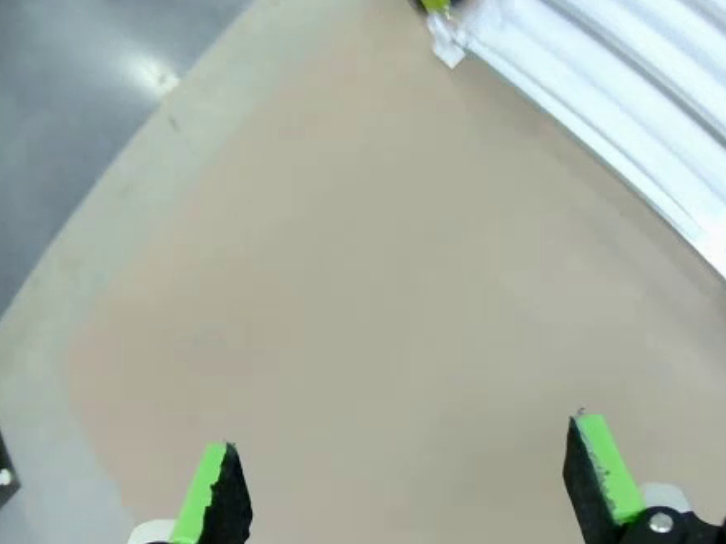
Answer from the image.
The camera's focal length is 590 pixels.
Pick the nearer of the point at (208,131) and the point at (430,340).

The point at (430,340) is the nearer one.

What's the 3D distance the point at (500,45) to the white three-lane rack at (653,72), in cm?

Around 11.5 centimetres.

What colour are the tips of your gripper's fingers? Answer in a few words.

Bright green and black

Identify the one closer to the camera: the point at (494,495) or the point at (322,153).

The closer one is the point at (494,495).

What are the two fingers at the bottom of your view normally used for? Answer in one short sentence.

They are used for gripping and picking up objects.

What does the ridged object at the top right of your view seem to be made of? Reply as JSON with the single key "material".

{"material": "plastic or metal"}

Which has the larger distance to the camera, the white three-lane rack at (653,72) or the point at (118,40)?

Looks like the point at (118,40).

